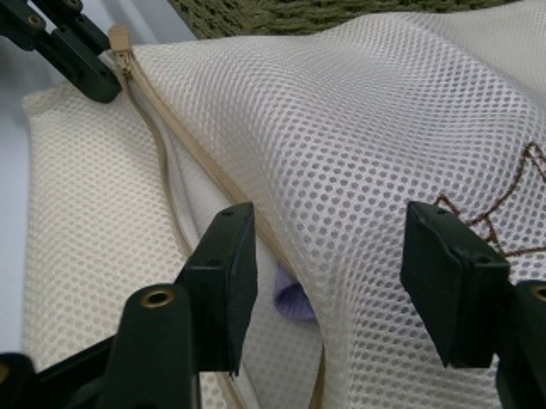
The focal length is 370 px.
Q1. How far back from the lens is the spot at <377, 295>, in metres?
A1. 0.120 m.

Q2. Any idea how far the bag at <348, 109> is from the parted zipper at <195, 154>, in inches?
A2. Approximately 3.2 in.

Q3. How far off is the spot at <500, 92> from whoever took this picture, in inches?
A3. Maybe 7.1 in.

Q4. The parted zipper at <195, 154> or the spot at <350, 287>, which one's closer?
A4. Looks like the spot at <350, 287>.

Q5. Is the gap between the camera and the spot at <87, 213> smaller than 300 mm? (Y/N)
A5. Y

